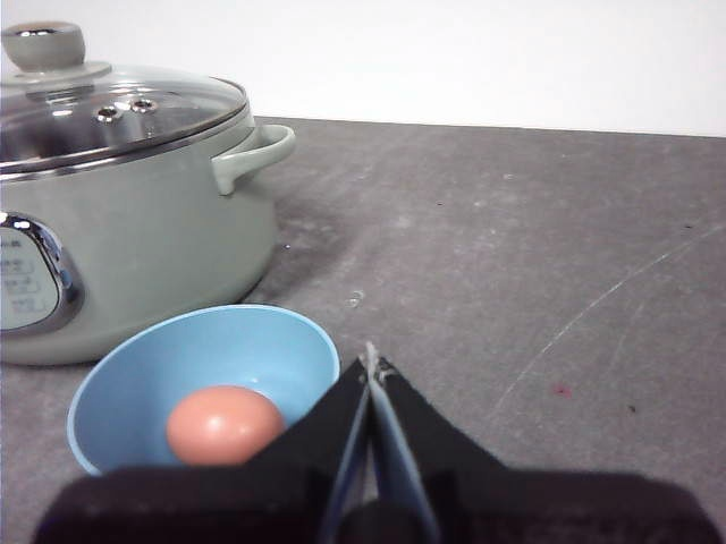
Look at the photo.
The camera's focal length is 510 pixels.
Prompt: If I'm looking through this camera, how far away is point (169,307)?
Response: 31.9 centimeters

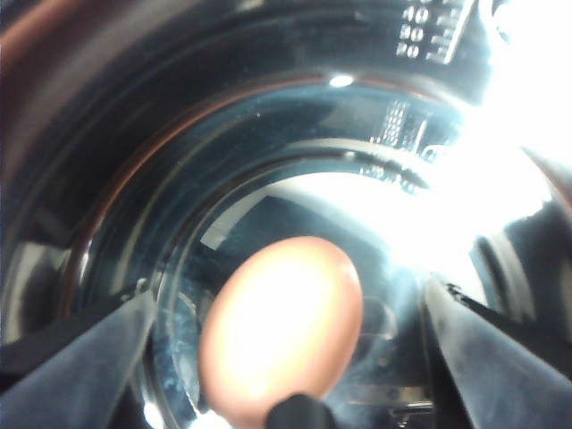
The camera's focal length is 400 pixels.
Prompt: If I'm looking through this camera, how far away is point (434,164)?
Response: 13.4 centimeters

